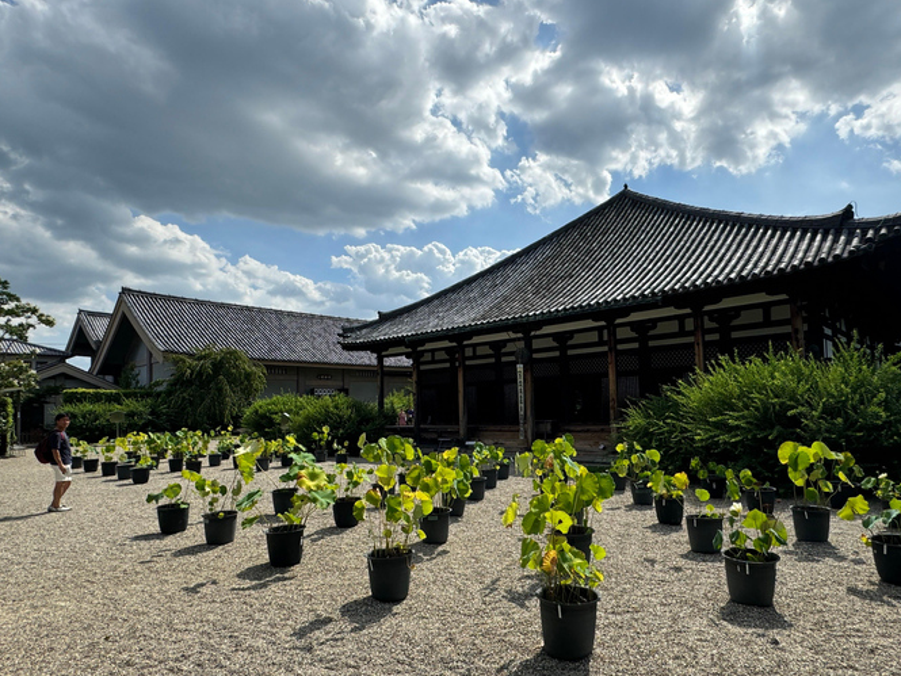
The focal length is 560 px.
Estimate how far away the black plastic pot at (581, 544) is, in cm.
473.4
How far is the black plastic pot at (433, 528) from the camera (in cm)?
536.7
